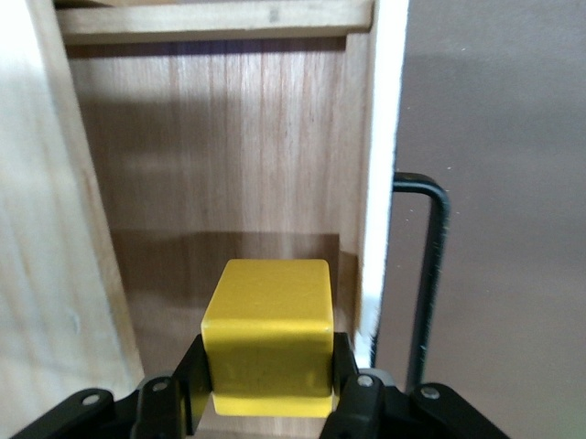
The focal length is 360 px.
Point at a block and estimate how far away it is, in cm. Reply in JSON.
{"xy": [268, 334], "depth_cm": 12.7}
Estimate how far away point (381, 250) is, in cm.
14.9
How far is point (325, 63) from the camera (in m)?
0.15
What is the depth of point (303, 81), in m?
0.15
